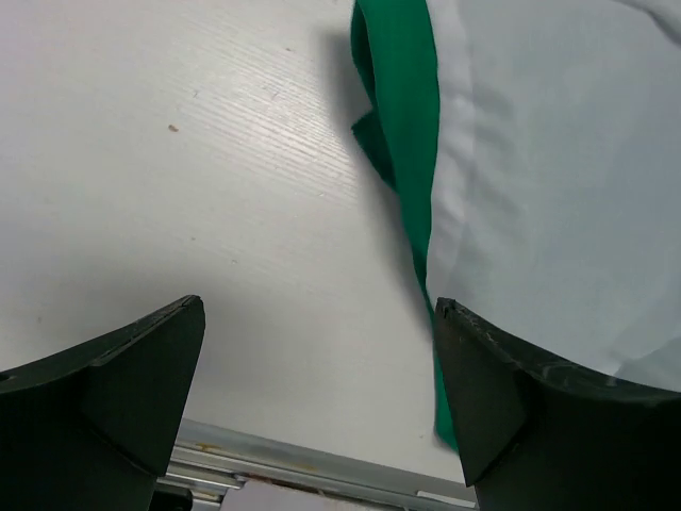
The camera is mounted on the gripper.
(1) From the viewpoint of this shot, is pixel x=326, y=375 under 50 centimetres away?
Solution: Yes.
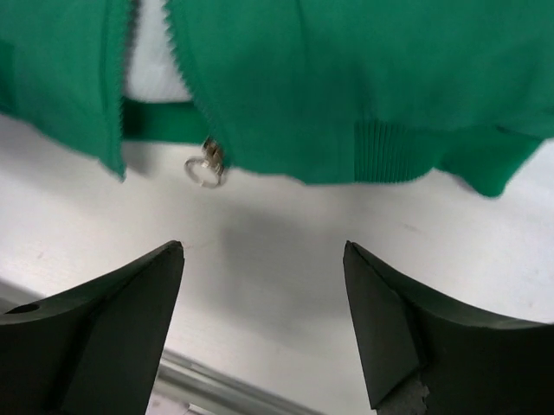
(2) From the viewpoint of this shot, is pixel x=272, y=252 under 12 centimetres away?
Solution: No.
